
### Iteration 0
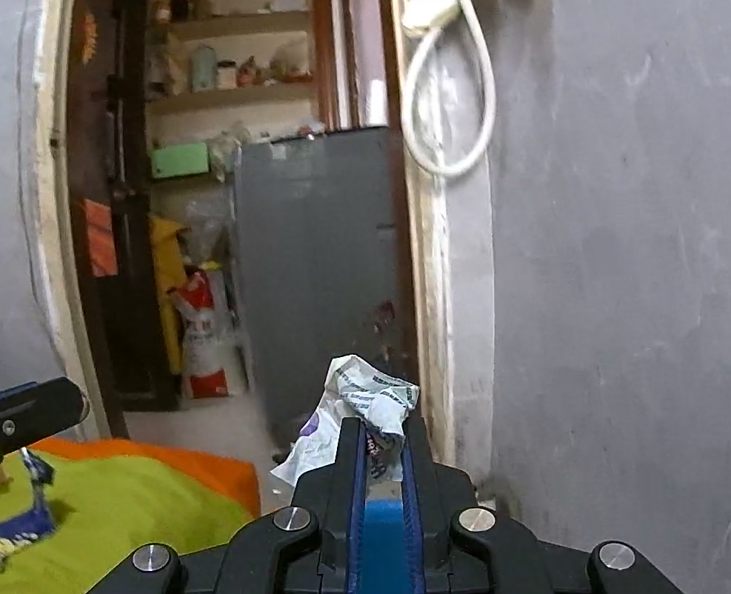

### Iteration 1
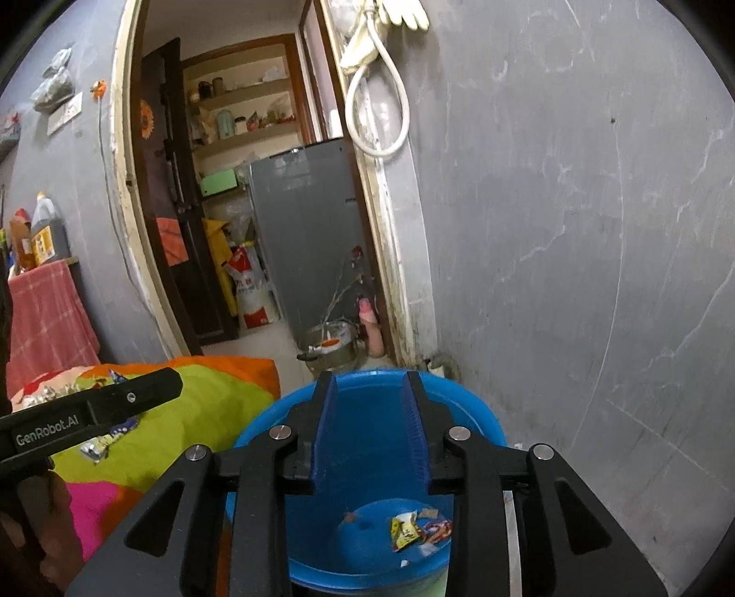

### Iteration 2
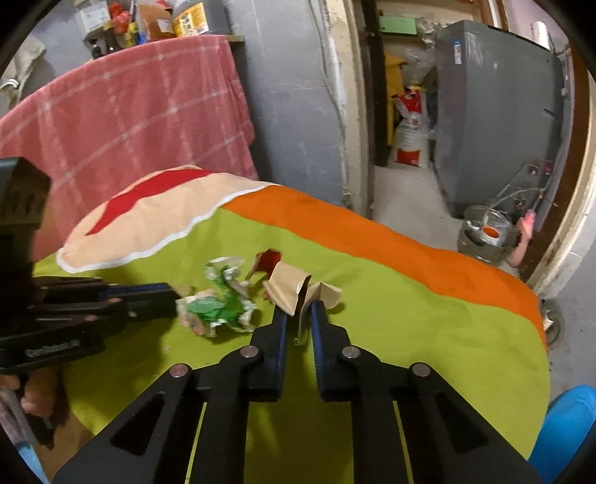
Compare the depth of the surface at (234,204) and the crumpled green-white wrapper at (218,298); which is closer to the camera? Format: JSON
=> {"answer": "crumpled green-white wrapper at (218,298)"}
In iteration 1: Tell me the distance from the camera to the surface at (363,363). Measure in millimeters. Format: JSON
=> {"answer_mm": 1077}
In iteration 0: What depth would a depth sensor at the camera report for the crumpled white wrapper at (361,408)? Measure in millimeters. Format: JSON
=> {"answer_mm": 121}
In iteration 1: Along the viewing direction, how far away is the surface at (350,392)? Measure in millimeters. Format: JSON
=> {"answer_mm": 347}
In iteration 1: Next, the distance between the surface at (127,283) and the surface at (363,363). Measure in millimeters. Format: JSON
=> {"answer_mm": 876}
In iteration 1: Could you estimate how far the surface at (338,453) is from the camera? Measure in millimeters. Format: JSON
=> {"answer_mm": 363}
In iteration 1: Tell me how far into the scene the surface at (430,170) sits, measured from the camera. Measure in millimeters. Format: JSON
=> {"answer_mm": 680}
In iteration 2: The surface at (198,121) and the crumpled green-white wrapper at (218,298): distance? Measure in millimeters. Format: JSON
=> {"answer_mm": 365}
